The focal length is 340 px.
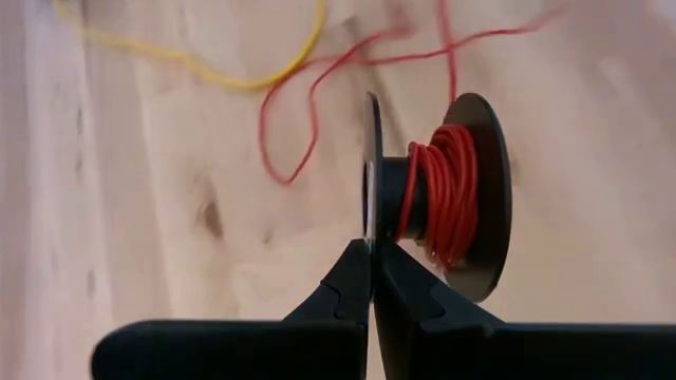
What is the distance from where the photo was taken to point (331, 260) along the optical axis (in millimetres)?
207

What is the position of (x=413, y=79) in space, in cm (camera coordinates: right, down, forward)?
(4.9, -7.6, 22.8)

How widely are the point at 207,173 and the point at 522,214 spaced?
0.203 m

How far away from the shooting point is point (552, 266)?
0.607ft

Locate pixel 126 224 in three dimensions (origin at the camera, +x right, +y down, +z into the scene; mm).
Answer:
(-151, 22, 239)

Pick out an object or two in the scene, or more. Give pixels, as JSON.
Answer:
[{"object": "reddish-orange cord", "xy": [449, 195]}]

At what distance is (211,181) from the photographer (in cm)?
23.6

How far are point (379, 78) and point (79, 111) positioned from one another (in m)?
0.241

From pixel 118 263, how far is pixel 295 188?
5.25 inches

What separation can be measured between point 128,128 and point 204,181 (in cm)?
8.3

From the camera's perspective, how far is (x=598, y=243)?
184 mm

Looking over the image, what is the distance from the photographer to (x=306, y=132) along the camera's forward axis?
232 millimetres

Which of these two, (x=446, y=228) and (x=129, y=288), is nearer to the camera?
(x=446, y=228)

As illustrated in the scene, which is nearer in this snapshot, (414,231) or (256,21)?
(414,231)

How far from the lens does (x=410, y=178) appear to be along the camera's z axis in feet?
0.346

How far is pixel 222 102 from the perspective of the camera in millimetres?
250

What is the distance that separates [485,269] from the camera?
9.8cm

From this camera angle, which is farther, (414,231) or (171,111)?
(171,111)
